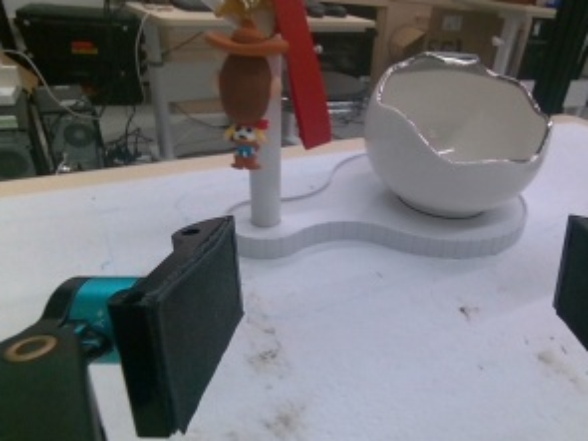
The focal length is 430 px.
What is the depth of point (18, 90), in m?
1.265
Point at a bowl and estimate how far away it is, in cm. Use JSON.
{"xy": [457, 138], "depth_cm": 37.9}
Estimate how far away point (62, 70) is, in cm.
203.0
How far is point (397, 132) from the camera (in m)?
0.283
